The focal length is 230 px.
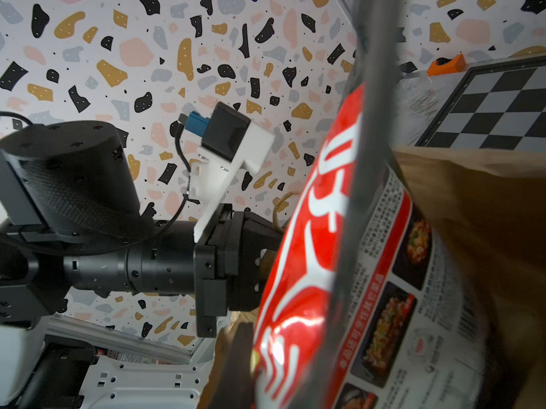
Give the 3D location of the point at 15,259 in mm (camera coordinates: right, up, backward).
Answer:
(-178, -36, -144)

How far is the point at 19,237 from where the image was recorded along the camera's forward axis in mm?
134

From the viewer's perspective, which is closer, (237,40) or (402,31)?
(237,40)

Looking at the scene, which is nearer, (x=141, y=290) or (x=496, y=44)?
(x=141, y=290)

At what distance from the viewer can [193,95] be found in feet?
1.70

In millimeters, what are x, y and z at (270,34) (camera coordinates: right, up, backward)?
(-10, 374, -539)

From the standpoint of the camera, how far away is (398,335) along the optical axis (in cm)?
9.5

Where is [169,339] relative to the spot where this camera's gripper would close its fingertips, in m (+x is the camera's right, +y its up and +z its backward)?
(-0.313, -0.336, -0.587)

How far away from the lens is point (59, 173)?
0.11 metres

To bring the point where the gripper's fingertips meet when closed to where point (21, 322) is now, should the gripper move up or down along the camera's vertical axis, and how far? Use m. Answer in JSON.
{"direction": "down", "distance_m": 0.038}

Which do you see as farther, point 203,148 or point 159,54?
point 159,54

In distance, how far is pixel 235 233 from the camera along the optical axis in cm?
15.7

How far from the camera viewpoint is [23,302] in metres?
0.14

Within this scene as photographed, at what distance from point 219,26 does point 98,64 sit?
0.26 m

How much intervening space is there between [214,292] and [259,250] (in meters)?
0.04

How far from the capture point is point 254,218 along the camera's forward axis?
0.19 metres

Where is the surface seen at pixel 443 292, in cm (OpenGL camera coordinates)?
(7.6, -3.7, -10.9)

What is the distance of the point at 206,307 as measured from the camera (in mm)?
146

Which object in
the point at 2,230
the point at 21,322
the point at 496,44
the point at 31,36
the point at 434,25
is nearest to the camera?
the point at 2,230

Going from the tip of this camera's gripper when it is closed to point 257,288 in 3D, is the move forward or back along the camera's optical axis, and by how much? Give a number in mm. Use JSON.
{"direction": "forward", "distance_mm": 81}

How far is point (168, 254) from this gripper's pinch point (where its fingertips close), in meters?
0.10

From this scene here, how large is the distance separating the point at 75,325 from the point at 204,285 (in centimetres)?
66.7

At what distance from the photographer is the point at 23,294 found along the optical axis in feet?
0.45

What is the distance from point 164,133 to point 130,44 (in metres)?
0.17

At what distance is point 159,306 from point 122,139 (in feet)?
1.43

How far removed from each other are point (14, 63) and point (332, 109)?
2.288ft

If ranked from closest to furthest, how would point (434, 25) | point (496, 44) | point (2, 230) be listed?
point (2, 230) < point (496, 44) < point (434, 25)
